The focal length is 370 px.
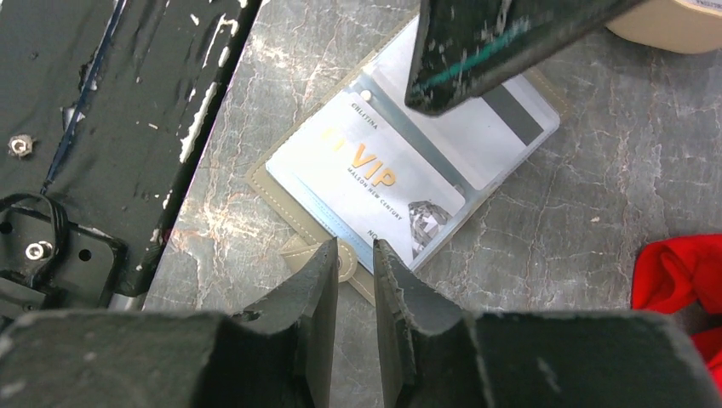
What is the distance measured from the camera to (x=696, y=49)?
0.20 metres

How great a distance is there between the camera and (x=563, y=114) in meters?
0.21

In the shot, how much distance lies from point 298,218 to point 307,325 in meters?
0.14

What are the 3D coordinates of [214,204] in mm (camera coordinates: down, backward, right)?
(0, -199, -78)

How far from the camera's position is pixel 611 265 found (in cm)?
21.6

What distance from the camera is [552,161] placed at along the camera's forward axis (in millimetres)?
214

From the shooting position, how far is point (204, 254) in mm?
199

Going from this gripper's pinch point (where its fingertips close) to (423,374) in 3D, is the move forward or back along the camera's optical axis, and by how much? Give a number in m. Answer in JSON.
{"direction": "back", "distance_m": 0.097}

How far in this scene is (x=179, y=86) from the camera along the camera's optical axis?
0.649ft

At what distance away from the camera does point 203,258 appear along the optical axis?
19.9 cm

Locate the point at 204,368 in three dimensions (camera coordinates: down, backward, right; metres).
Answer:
(0.014, -0.032, -0.013)

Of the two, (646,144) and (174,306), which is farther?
(646,144)

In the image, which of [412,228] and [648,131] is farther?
[648,131]

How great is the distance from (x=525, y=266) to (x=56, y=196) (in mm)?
259

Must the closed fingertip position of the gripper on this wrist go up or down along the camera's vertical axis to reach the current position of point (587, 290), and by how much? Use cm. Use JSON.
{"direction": "down", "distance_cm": 3.3}

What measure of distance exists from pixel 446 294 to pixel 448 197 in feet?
0.18

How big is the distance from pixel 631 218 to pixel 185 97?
0.27 meters

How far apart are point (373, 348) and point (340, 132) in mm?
120

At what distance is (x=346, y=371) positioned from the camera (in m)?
0.20

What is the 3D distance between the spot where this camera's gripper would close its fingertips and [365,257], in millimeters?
47

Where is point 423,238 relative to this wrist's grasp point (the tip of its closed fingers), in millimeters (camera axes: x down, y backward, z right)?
(1, -46, 36)

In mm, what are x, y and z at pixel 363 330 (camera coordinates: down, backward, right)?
(70, -205, 2)

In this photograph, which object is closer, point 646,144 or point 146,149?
point 146,149

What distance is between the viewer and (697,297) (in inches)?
8.29

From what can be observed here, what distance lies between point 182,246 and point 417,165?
13.4cm
